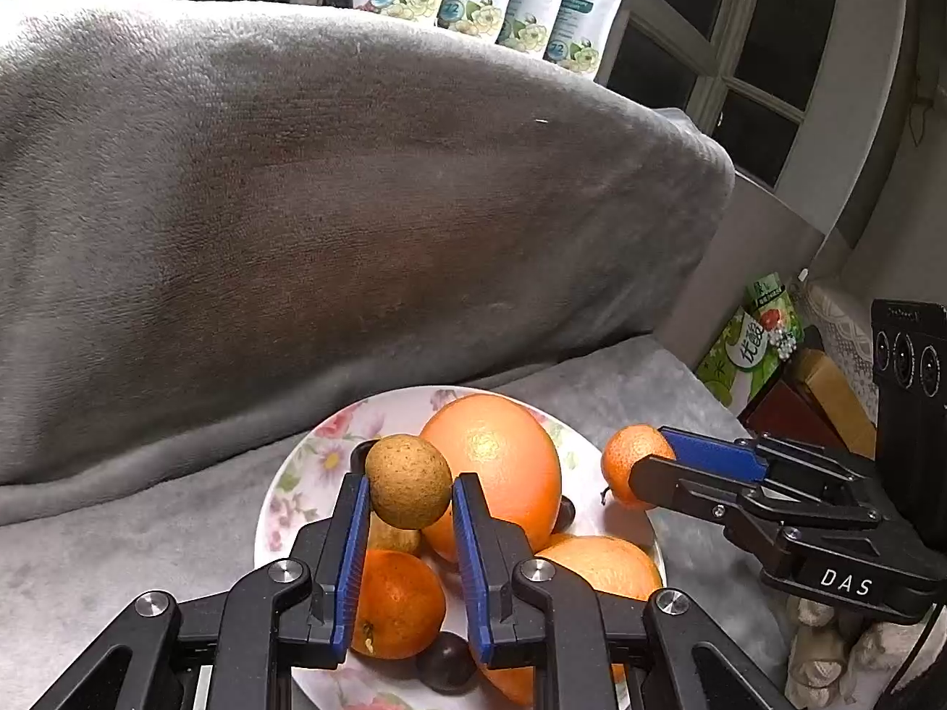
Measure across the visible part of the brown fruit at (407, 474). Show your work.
Physical span: about 2.8 cm
Edges: (400, 434), (419, 530)
Span in pixels = sqrt((419 - 400)^2 + (530 - 434)^2) = 98 px
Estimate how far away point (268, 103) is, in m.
0.112
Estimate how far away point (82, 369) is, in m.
0.133
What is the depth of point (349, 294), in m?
0.185
